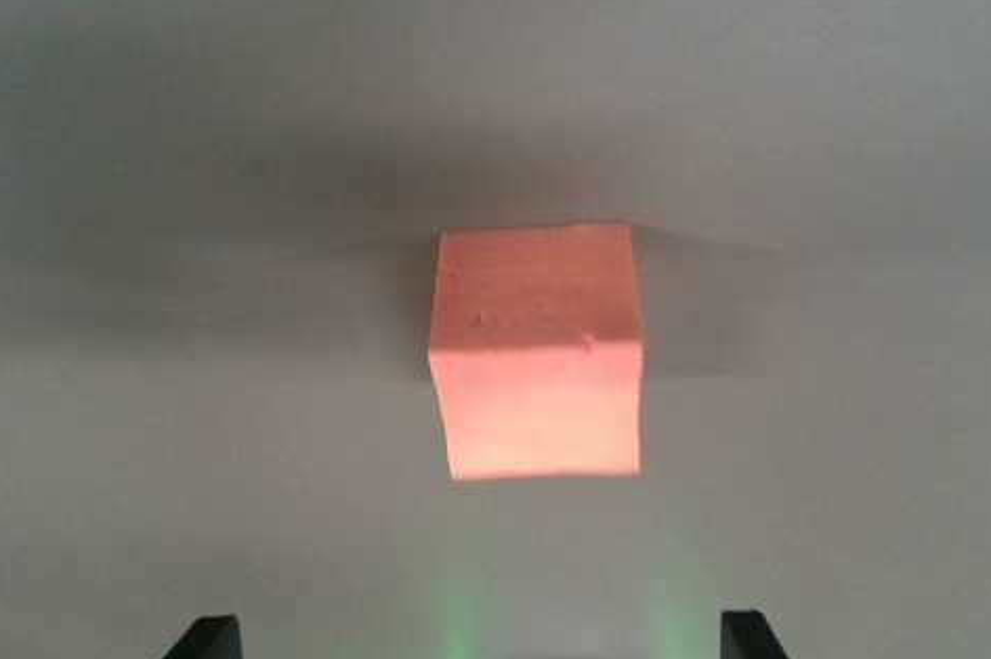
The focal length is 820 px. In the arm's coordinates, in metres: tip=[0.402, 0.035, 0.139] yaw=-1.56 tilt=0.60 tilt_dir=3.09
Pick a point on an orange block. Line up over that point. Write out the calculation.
Orange block: pixel (538, 326)
Spot straight below the gripper: (506, 316)
Gap right in the image ≈ 0.009 m
Gap up in the image ≈ -0.001 m
Image right, in the arm's axes = (cos(yaw), sin(yaw)) = (cos(-1.56), sin(-1.56)) = (0.011, -1.000)
Image up, in the arm's axes = (-sin(yaw), cos(yaw)) = (1.000, 0.011)
Move = gap right · image right + gap up · image up = 0.009 · (0.011, -1.000) + (-0.001) · (1.000, 0.011) = (-0.001, -0.009) m
New position = tip + move = (0.402, 0.035) + (-0.001, -0.009) = (0.401, 0.026) m
Distance to move = √((-0.001)² + (-0.009)²) = 0.009 m
Lined up to begin with (within 0.02 m)? 0.009 < 0.02, so yes
